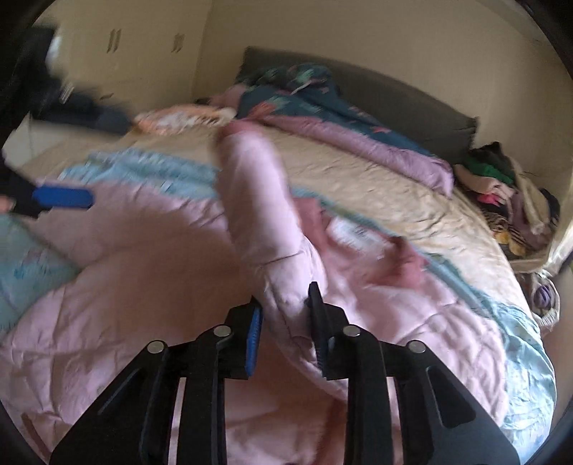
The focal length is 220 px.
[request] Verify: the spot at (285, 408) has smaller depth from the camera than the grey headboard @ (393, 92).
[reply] yes
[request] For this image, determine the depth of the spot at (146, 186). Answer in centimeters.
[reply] ~29.4cm
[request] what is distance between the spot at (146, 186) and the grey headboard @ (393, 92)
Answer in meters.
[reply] ~1.831m
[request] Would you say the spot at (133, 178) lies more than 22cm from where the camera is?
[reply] yes
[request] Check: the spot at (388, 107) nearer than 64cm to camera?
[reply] no
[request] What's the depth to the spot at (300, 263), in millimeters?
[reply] ~107mm
